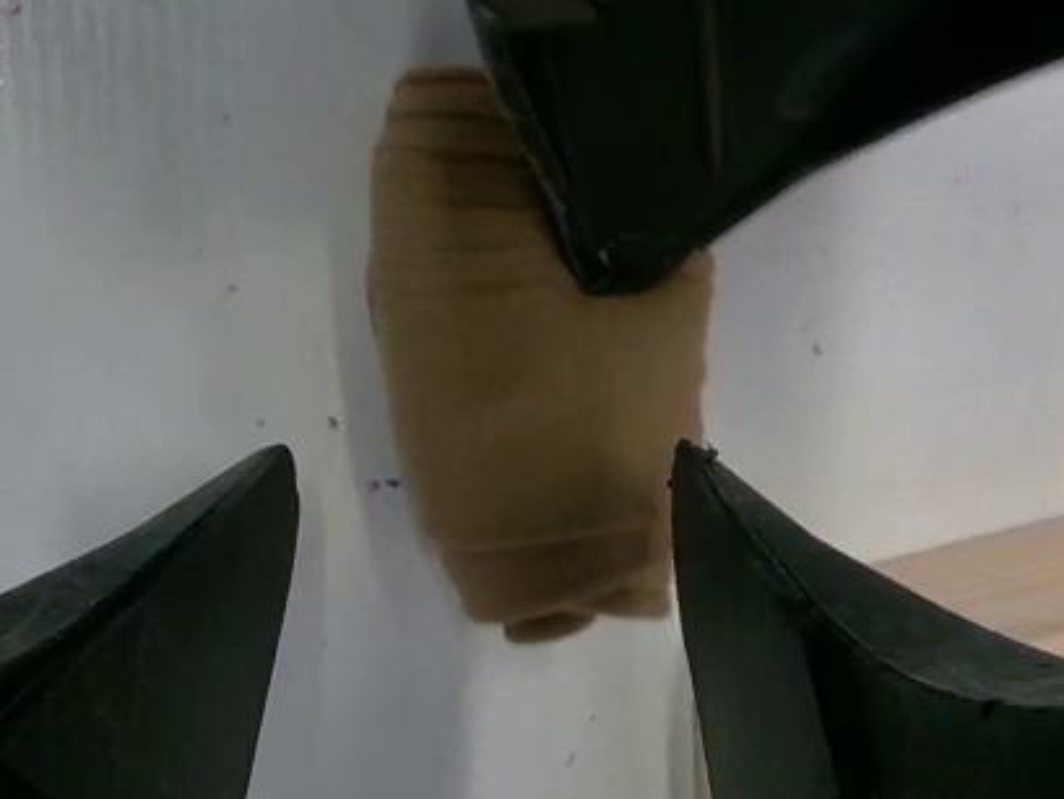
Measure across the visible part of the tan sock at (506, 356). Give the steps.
Physical span ≈ 5.4 cm
Opposite edges: (383, 356), (703, 356)
Apparent span = 703 - 383 = 320 px
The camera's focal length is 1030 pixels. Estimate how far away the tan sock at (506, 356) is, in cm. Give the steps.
Distance from the camera = focal length × physical span / apparent span = 1030 × 5.4 / 320 = 17.4 cm
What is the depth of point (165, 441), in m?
0.180
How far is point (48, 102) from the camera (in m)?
0.166
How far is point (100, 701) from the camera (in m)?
0.082
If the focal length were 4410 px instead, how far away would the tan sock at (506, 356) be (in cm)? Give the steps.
Distance from the camera = focal length × physical span / apparent span = 4410 × 5.4 / 320 = 74.4 cm
